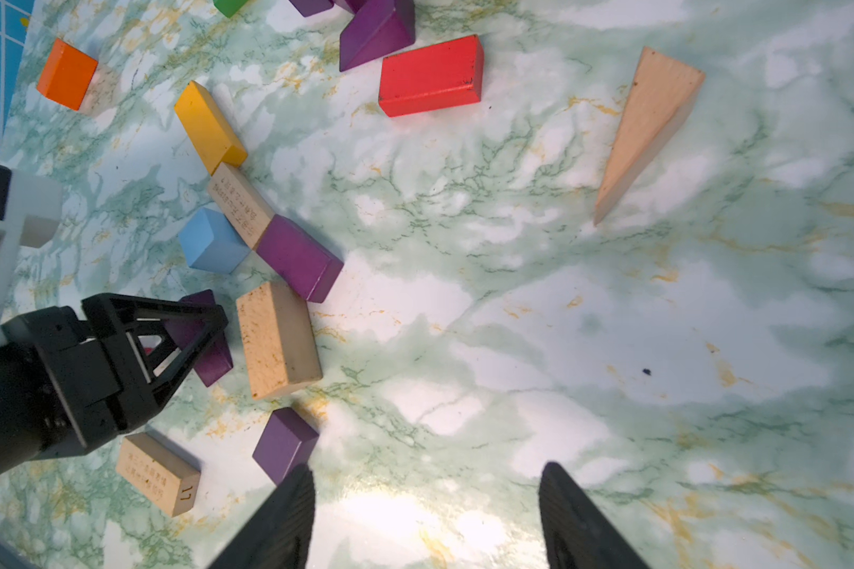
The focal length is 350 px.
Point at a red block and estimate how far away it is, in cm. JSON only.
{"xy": [430, 79], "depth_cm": 20.1}
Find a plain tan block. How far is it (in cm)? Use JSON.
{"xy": [275, 323], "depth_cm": 20.3}
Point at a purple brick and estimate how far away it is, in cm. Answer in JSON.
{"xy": [299, 259], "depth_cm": 22.1}
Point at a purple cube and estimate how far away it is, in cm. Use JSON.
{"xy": [289, 438], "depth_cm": 20.5}
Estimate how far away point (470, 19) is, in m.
0.213
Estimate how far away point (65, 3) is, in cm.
45.0
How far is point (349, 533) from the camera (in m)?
0.196
